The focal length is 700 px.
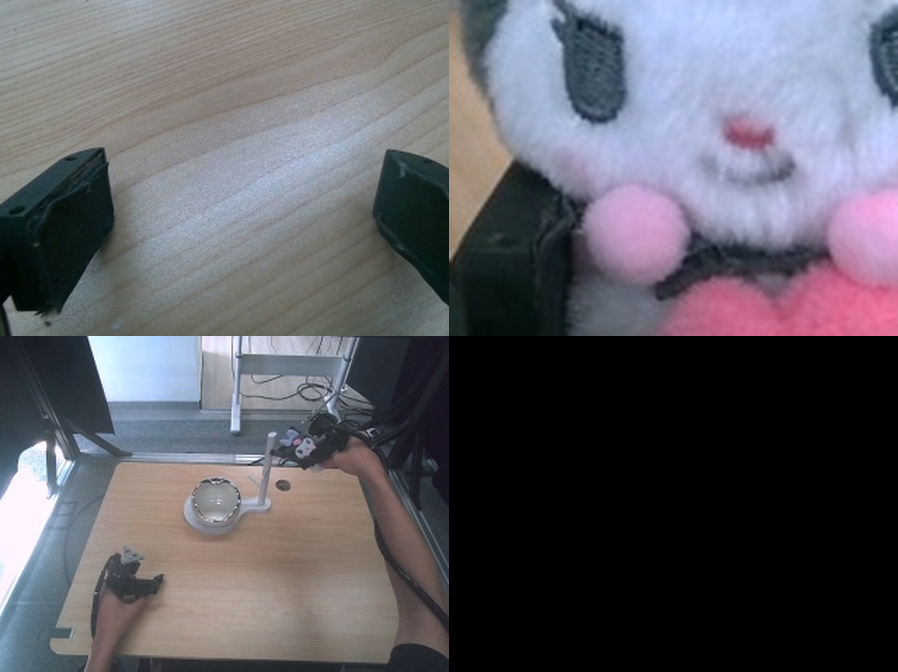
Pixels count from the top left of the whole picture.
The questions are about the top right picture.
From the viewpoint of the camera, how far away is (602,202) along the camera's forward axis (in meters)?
0.077

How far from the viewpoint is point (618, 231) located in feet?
0.246

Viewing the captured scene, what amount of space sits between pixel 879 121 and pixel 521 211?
40mm

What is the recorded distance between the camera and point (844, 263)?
0.073 metres

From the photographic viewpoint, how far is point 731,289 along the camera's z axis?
7.6 centimetres

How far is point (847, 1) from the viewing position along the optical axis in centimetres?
6.9

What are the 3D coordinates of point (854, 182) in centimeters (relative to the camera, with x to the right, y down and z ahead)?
(1.9, 0.1, 7.3)

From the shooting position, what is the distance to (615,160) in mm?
77

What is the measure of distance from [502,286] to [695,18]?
34 millimetres

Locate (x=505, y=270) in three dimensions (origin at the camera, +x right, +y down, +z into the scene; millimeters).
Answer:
(-17, 10, 72)

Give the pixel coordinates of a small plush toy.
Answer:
[767, 76]

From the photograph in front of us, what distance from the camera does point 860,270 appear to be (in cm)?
7.2

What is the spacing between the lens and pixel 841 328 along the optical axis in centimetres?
7.0

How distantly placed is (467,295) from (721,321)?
0.086 ft
